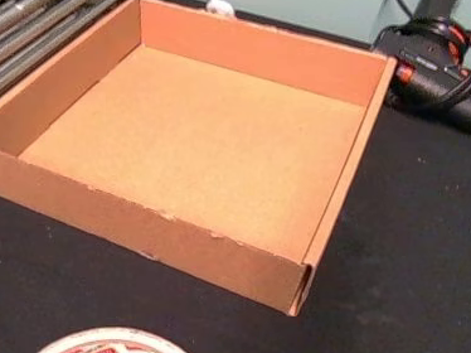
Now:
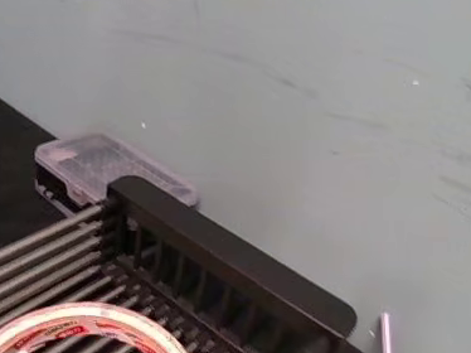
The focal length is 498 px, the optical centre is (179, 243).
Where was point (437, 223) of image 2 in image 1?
out of view
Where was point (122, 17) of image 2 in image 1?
out of view
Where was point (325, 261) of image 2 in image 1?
out of view
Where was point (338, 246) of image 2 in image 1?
out of view
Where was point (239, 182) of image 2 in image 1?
out of view
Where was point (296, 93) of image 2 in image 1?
out of view
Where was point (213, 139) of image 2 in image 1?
out of view
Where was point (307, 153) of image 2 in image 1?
out of view
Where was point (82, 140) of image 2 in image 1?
out of view
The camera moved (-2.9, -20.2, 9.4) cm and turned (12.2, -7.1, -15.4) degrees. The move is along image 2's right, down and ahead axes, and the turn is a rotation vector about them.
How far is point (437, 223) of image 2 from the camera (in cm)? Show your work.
Same point in image 1: out of view, so can't triangulate
Estimated depth ≈ 33.7 cm
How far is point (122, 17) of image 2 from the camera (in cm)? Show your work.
Same point in image 1: out of view, so can't triangulate
Estimated depth ≈ 48.6 cm
